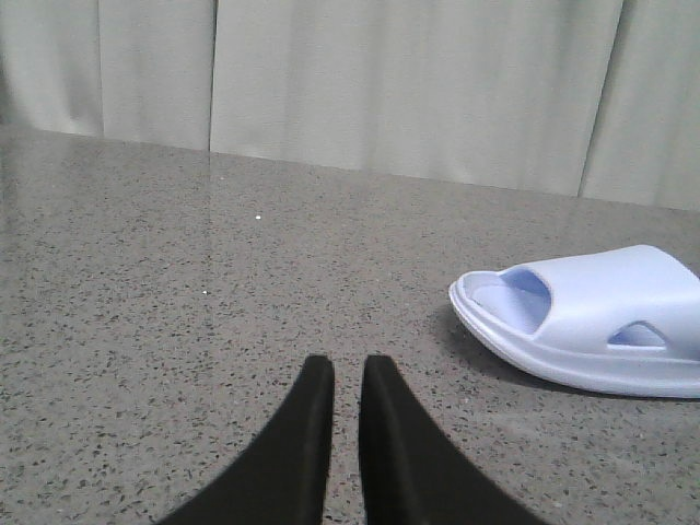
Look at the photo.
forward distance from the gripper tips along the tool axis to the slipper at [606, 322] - 0.14 metres.
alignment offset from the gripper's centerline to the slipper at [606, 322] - 0.13 metres right, 0.06 metres down.
